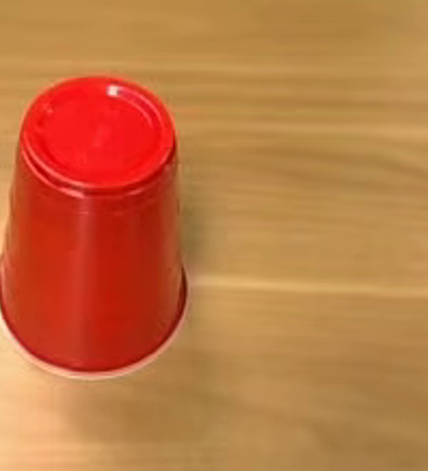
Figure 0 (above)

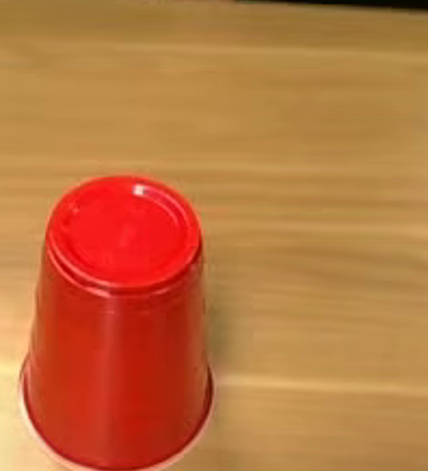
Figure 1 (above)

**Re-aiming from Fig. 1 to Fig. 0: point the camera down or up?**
down

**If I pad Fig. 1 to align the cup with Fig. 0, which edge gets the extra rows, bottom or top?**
bottom

